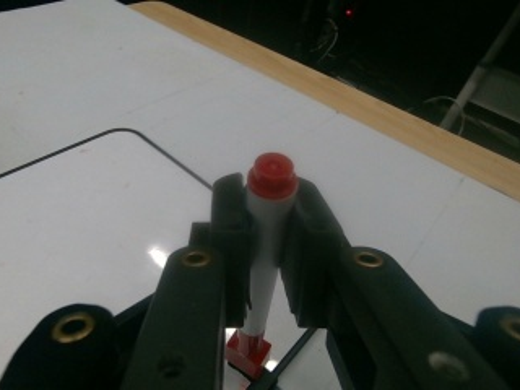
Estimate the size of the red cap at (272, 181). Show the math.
Actual span ≈ 1.1 cm
Edges: (272, 153), (272, 199)
Span in the image = 199 − 153 = 46 px
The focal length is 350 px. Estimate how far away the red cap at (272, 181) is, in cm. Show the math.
Depth = focal length × actual span / span in the image = 350 × 1.1 / 46 = 8.4 cm
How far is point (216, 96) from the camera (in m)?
0.34
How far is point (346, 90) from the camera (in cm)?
41.3
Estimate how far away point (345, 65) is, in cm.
179.4
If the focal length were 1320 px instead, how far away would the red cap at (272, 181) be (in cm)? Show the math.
Depth = focal length × actual span / span in the image = 1320 × 1.1 / 46 = 31.6 cm
